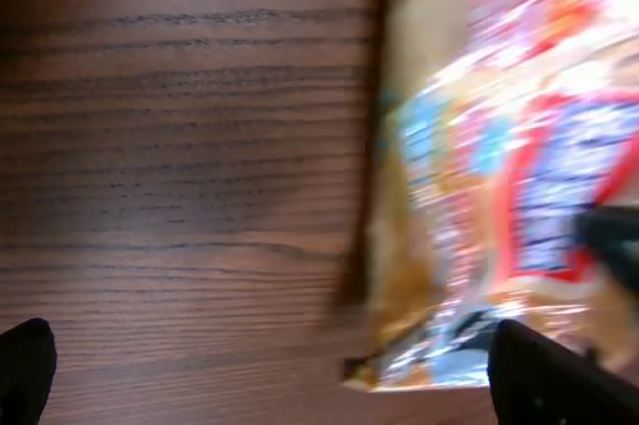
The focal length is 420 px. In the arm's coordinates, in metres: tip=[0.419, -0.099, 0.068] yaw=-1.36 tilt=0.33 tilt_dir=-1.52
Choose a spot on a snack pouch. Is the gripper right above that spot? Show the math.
Snack pouch: pixel (525, 136)
Spot straight below the gripper: (198, 190)
Offset right in the picture: about 0.105 m
Offset up in the picture: about 0.028 m
Picture right, in the arm's axes = (cos(yaw), sin(yaw)) = (cos(-1.36), sin(-1.36)) = (0.209, -0.978)
Picture up, in the arm's axes = (-sin(yaw), cos(yaw)) = (0.978, 0.209)
Move = offset right * picture right + offset up * picture up = 0.105 * (0.209, -0.978) + 0.028 * (0.978, 0.209) = (0.049, -0.097) m
Goal = tip + move = (0.419, -0.099) + (0.049, -0.097) = (0.468, -0.196) m
Length of the move = sqrt(0.049^2 + (-0.097)^2) = 0.109 m
Lined up (within 0.02 m)? 0.109 >= 0.02, so no
